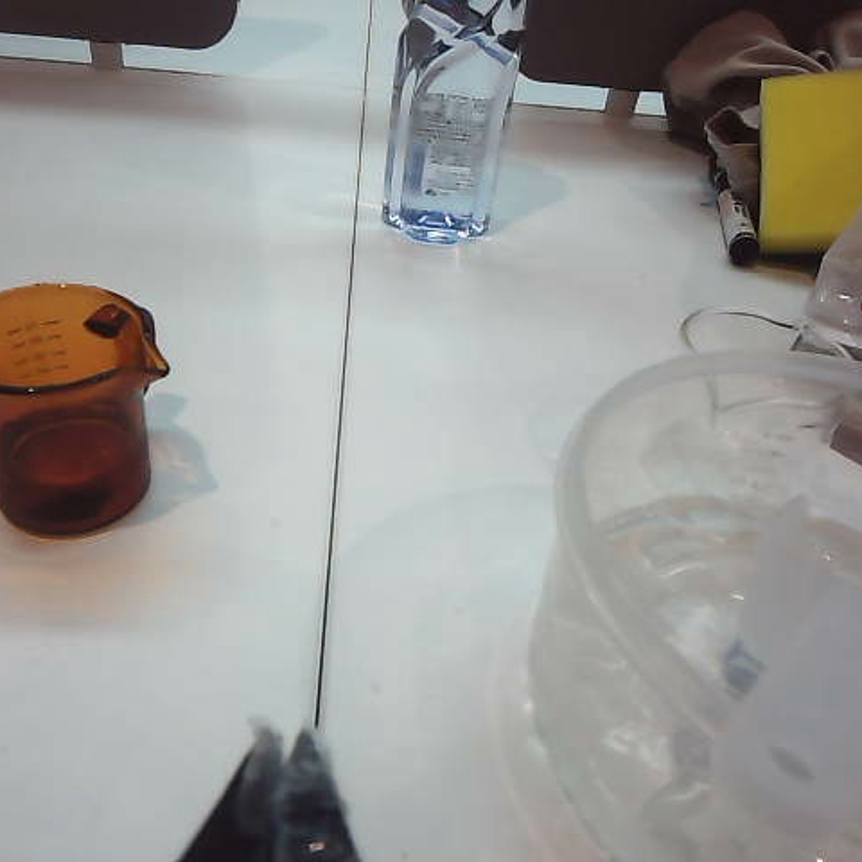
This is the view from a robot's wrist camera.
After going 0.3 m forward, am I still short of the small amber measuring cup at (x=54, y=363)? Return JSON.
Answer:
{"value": false}
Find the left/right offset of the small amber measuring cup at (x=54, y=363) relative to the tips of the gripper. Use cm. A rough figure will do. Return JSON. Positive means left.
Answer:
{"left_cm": 10}
